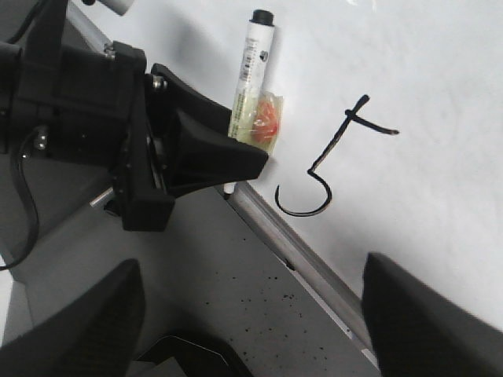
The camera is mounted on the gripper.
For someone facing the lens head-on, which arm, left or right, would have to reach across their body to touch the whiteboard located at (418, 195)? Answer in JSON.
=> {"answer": "right"}
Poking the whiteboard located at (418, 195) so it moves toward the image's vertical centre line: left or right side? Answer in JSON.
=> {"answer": "right"}
